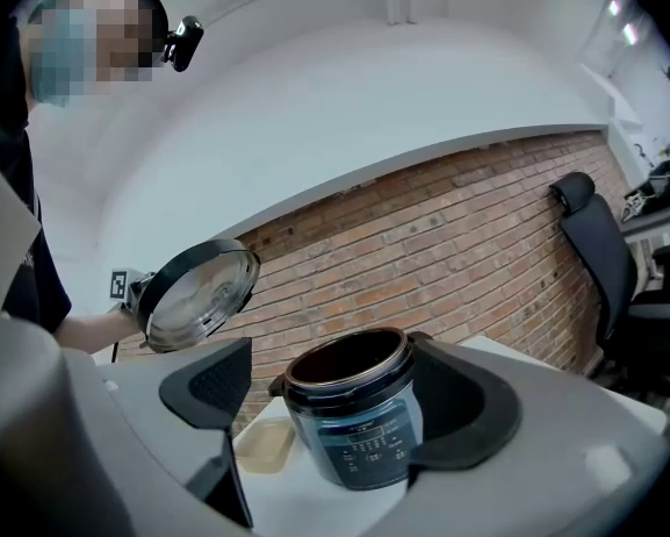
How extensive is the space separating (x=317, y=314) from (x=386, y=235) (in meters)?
0.389

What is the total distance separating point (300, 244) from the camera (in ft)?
2.258

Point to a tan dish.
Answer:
(266, 446)

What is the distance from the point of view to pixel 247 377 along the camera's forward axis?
0.077 m

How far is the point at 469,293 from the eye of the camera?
0.551 metres

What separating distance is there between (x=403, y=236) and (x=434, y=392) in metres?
0.611

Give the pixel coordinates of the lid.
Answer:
(197,292)

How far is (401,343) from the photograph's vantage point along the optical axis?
24.2 cm

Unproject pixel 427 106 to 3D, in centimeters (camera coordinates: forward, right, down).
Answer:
(49.2, 38.2, -64.0)

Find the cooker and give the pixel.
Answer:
[354, 422]

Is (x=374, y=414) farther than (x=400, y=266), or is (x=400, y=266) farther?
(x=400, y=266)

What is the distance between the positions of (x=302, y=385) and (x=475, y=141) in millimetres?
947

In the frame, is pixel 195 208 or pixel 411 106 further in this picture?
pixel 195 208

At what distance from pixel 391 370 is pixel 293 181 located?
0.596 m

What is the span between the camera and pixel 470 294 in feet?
1.804

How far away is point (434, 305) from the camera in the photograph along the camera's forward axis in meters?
0.574

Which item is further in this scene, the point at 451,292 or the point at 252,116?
the point at 252,116

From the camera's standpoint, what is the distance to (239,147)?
624mm

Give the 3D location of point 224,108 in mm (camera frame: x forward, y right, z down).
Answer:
(679, -643, -924)

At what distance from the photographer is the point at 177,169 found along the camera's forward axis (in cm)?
70.7
